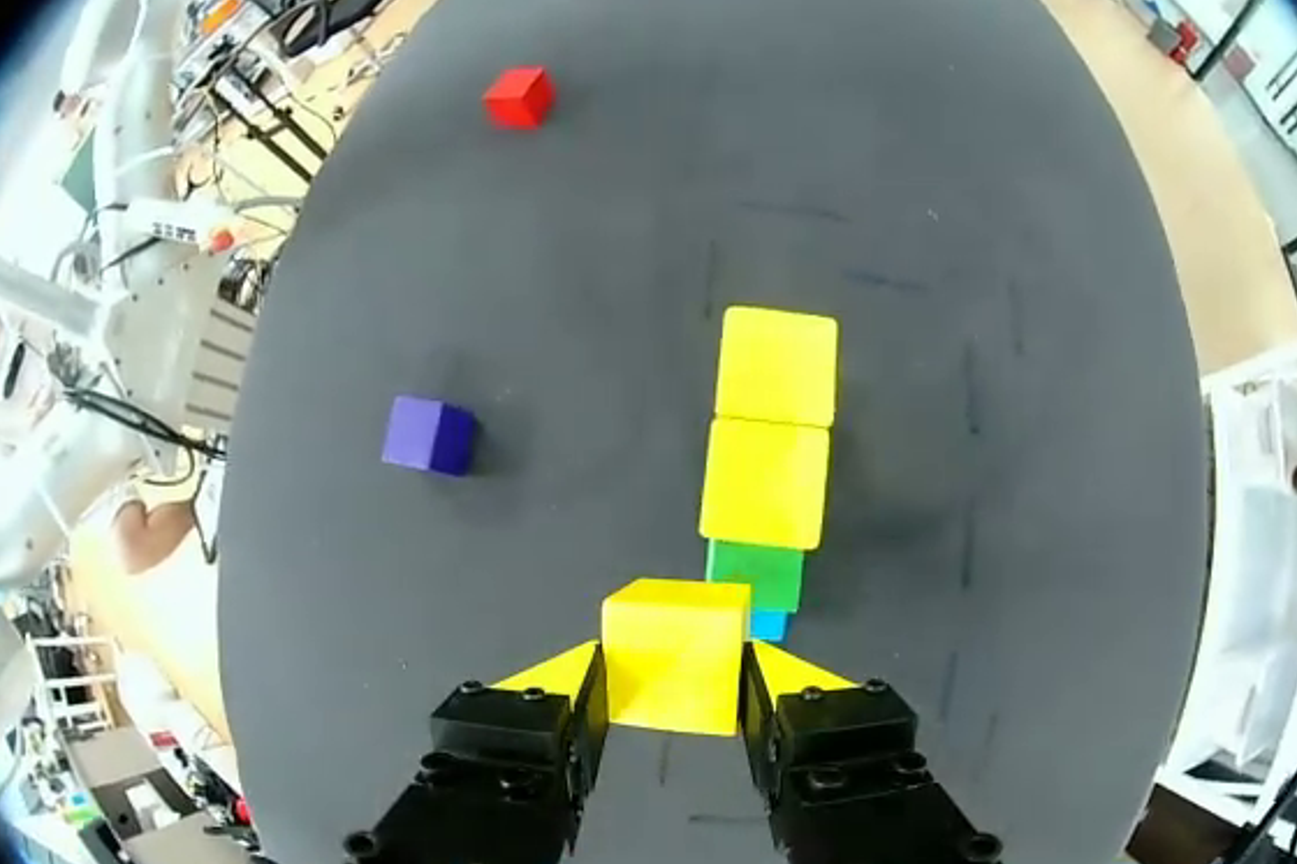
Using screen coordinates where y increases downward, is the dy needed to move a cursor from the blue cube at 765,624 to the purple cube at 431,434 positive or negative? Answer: negative
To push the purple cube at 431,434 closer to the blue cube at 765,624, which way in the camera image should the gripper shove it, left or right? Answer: right
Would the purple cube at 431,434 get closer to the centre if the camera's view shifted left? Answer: yes
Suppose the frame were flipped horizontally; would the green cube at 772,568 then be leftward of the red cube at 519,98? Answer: yes
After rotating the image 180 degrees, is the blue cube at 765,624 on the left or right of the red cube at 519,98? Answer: left
